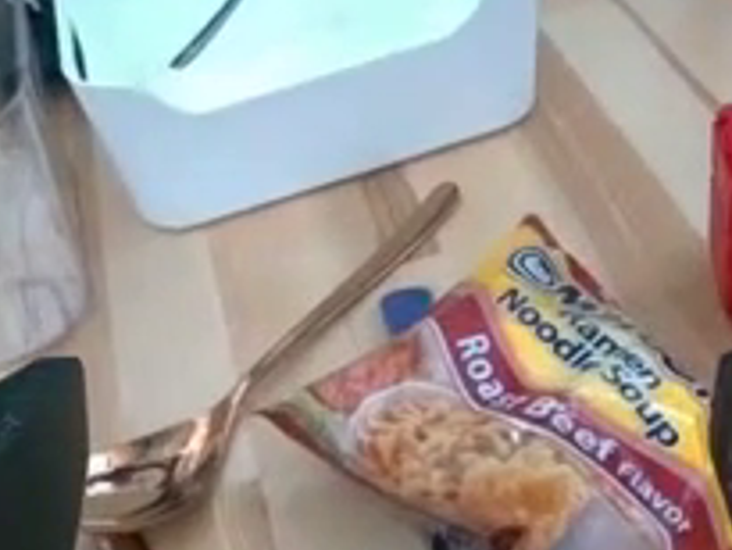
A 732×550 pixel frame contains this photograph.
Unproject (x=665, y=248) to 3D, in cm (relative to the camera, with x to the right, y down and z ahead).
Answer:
(11.1, -1.0, 43.4)

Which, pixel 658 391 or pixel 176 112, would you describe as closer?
pixel 658 391

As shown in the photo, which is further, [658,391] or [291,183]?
[291,183]

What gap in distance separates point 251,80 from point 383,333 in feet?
0.638

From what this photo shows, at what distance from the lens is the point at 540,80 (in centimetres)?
52.5

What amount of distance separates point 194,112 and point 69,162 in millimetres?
120

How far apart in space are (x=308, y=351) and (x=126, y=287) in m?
0.090

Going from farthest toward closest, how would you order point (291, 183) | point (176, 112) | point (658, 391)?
point (291, 183), point (176, 112), point (658, 391)

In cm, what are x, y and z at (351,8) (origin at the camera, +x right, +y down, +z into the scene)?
(-0.8, -13.4, 57.5)

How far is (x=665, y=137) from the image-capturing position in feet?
1.573

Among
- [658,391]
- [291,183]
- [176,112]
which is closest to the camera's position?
[658,391]

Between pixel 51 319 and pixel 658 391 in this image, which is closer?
pixel 658 391

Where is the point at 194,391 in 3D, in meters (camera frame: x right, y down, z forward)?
(-0.063, 0.042, 0.420)

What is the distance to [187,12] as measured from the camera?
0.556 m

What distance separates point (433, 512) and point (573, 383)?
0.053 metres

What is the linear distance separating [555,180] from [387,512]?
0.169 meters

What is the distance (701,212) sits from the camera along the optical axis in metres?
0.444

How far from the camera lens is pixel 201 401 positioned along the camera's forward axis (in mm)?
417

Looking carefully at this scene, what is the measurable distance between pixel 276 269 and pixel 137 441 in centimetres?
9.4

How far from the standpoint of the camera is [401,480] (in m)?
0.330

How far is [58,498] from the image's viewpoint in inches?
3.74

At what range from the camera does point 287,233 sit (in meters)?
0.476

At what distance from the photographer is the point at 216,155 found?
0.464 metres
